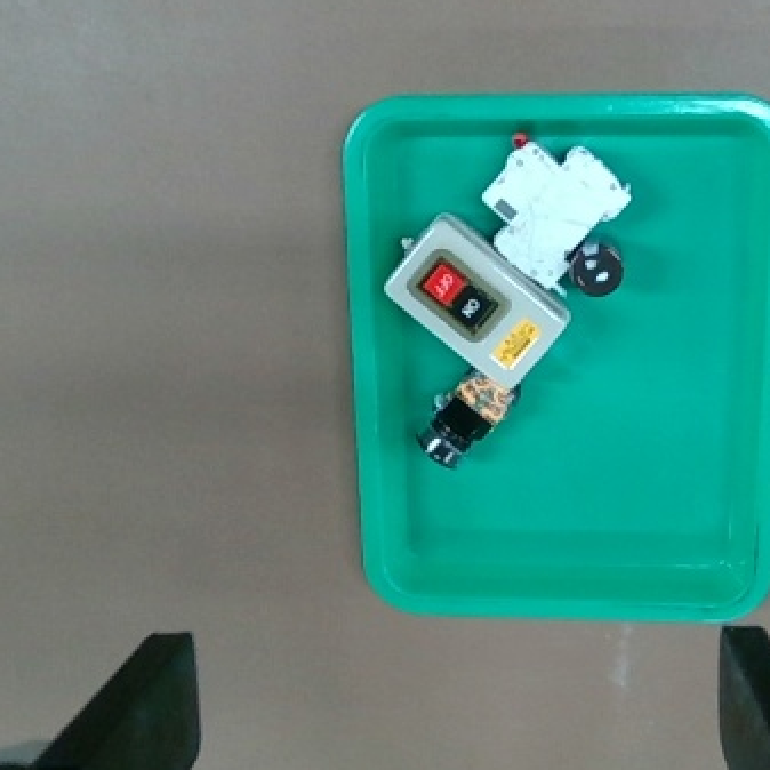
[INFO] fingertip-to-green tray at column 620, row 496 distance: 0.429 m
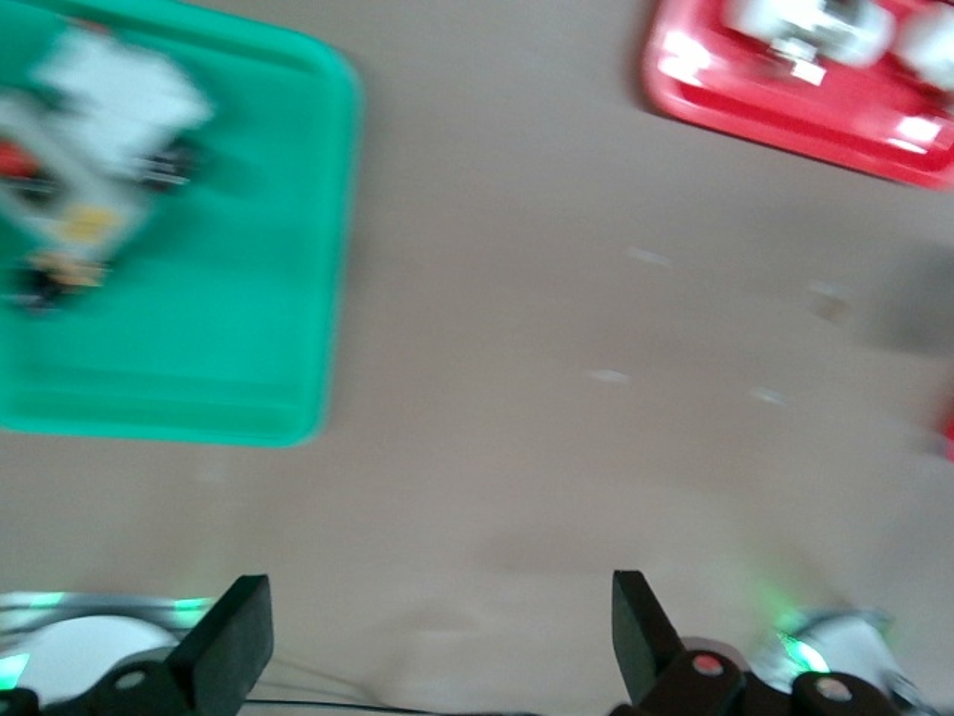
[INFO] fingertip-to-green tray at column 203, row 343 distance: 0.401 m
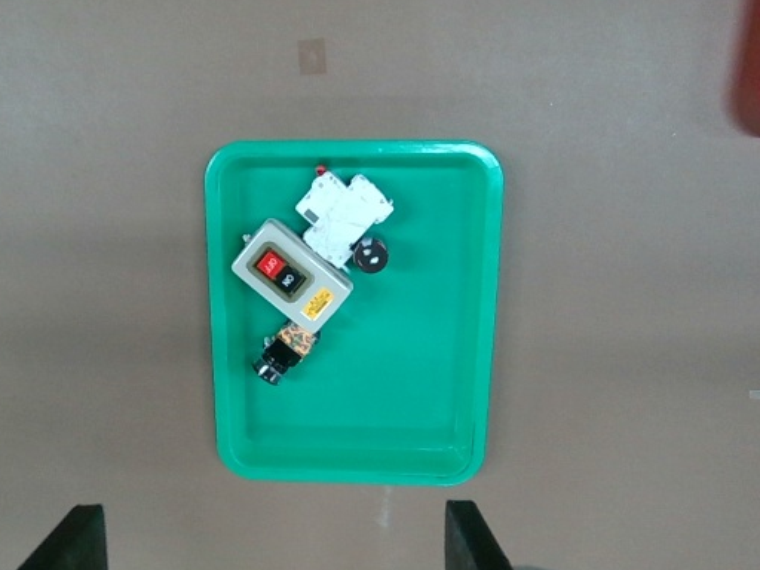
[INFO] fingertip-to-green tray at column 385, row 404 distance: 0.427 m
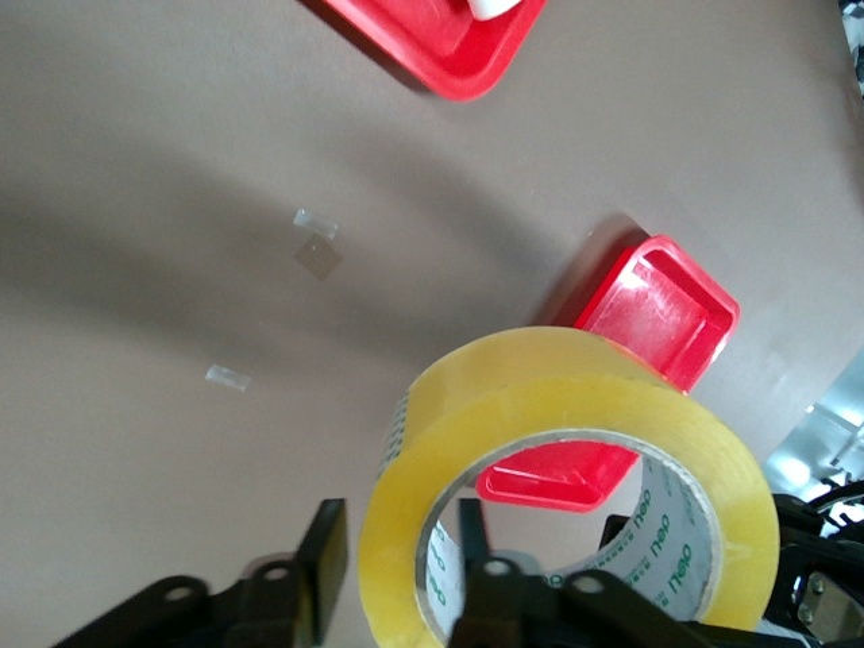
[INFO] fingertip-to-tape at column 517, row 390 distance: 0.060 m
